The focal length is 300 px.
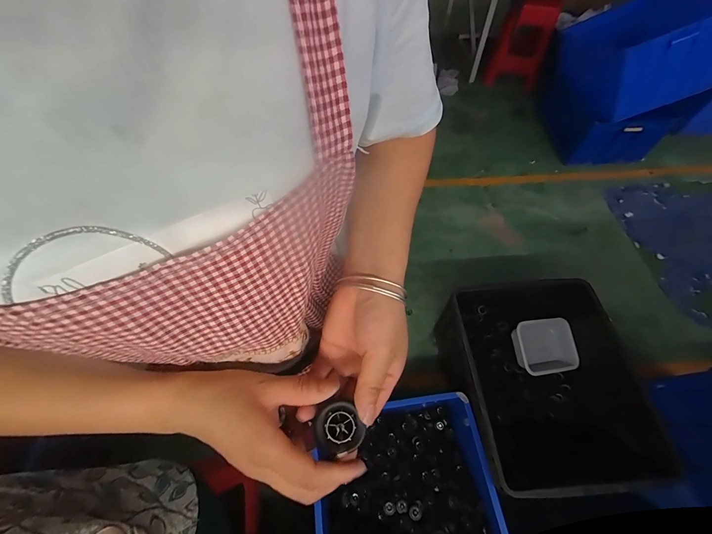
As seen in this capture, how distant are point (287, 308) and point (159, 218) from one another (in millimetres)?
90

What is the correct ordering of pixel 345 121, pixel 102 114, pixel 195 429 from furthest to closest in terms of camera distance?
pixel 195 429
pixel 345 121
pixel 102 114

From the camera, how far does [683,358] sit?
3.579 feet

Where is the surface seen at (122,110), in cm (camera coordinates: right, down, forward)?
(-9.1, -6.1, 11.9)

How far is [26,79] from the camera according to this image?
104 mm

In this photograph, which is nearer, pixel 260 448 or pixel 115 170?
pixel 115 170

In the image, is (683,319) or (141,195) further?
(683,319)

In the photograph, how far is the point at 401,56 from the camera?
232 mm

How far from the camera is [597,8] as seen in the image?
1.947m

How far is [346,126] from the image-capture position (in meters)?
0.157

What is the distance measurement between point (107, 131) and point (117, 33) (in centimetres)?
3.4

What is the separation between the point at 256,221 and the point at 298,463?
164 millimetres

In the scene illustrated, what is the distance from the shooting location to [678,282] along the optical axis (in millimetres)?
1351

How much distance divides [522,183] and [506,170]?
0.281 meters

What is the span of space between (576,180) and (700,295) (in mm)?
761

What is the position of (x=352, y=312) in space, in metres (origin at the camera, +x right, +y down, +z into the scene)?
(-0.003, 0.038, 0.254)

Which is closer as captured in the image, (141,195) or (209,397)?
(141,195)

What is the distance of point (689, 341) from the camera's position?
1.191 m

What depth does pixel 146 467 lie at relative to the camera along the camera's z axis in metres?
0.603

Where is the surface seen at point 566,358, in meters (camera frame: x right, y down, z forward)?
(0.737, 0.320, 1.066)

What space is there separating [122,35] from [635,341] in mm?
1666

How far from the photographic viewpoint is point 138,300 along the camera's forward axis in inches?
5.67

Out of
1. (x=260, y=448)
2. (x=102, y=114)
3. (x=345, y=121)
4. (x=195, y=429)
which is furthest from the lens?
(x=195, y=429)
